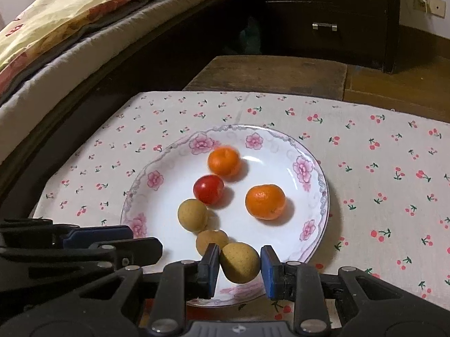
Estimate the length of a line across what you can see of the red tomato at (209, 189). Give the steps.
Real size ≈ 2.7 cm
Endpoints: (198, 178), (219, 199)
Apparent size = sqrt((219 - 198)^2 + (199 - 178)^2) = 30 px
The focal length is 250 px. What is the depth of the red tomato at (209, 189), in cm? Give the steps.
Distance from the camera = focal length * real size / apparent size = 250 * 2.7 / 30 = 22.5 cm
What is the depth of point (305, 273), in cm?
8.9
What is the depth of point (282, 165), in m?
0.246
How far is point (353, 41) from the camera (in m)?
0.752
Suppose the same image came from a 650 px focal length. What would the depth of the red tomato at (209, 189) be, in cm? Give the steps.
Distance from the camera = focal length * real size / apparent size = 650 * 2.7 / 30 = 58.5 cm
